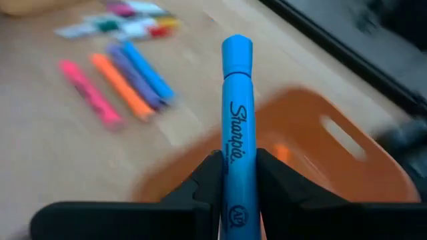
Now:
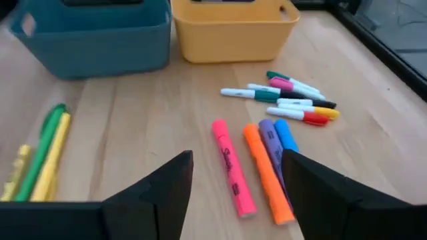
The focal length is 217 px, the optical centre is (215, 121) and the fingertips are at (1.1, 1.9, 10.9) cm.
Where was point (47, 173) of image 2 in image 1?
out of view
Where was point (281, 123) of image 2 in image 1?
[129, 44]
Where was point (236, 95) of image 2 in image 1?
[78, 33]
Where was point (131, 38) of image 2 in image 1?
out of view
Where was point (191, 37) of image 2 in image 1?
out of view
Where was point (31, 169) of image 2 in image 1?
out of view
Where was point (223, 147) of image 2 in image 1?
[74, 82]
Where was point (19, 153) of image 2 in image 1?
out of view
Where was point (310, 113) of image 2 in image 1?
[153, 27]
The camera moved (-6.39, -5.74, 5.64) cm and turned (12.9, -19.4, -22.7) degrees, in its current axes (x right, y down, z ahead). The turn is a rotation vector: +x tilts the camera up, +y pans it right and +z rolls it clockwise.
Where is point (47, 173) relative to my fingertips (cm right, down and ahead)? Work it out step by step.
Same point in image 1: out of view, so can't triangulate
Depth ≈ 22.1 cm
Right of the camera ≈ -17.3 cm
Down from the camera ≈ 5.3 cm
Offset = (right, down, depth) - fingertips = (-17.3, 5.3, 22.1) - (1.1, 1.9, 10.9) = (-18.4, 3.4, 11.2) cm
Is that point where the fingertips would close? no
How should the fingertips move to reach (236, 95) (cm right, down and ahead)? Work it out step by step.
Same point in image 1: (78, 33)
Lens distortion: small
Corrected for the turn = (78, 33) rotated by (-12.9, 19.4, 22.7) degrees = (196, 67)
Disparity in x = 196 - 236 = -40 px
Pixels from centre = 196 - 215 = -19 px
Depth = (focal length × move right - pixels from centre × move ahead) / disparity = (217 × (-6.39) - (-19) × 5.64) / (-40) = (-1386.63 - (-107.16)) / (-40) = -1279.47 / (-40) = 32.0 cm
Right of the camera = (x - centre x) × depth / focal length = (236 - 215) × 32.0 / 217 = 3.1 cm
Down from the camera = (y - centre y) × depth / focal length = (95 - 121) × 32.0 / 217 = -3.8 cm
Offset = (right, down, depth) - fingertips = (3.1, -3.8, 32.0) - (1.1, 1.9, 10.9) = (2.0, -5.7, 21.1) cm
Is that point where the fingertips would close? no
